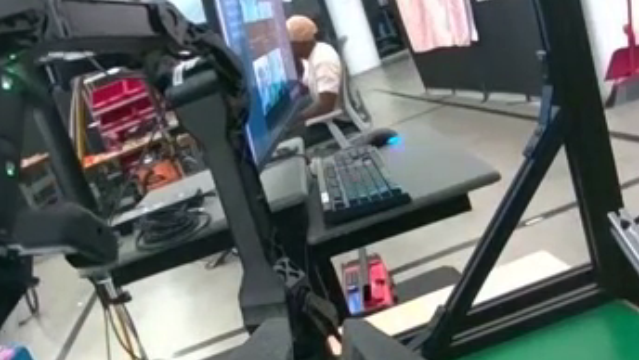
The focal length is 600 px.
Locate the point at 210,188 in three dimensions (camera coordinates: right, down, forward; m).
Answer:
(-0.237, 0.019, 1.287)

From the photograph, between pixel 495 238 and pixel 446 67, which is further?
pixel 446 67

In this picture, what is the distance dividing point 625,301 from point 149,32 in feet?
1.892

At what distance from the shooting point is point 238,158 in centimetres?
63.4

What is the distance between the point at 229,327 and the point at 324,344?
2.422 metres

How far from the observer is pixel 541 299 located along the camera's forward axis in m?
0.734

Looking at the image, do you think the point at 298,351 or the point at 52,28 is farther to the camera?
the point at 298,351

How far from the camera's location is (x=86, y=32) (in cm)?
47.8

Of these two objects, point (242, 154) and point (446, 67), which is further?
point (446, 67)

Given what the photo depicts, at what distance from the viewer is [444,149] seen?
1.347 metres

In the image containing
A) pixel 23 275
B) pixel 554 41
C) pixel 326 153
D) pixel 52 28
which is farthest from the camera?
pixel 326 153

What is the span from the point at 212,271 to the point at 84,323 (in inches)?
34.78

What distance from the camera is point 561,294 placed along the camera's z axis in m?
0.741

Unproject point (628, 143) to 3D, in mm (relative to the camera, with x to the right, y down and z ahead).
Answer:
(1774, -198, 3683)

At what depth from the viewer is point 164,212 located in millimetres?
1167

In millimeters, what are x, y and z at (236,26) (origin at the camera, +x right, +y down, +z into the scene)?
(-135, -242, 977)

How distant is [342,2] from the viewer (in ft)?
17.100

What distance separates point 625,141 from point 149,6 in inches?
146.63

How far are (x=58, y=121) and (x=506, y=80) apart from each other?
4.678 m

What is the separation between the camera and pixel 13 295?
0.365 m

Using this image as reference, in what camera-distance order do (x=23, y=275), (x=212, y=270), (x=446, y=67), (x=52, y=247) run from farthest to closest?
(x=446, y=67) > (x=212, y=270) > (x=23, y=275) > (x=52, y=247)

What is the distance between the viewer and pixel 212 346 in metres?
2.840

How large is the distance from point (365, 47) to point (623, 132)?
2220mm
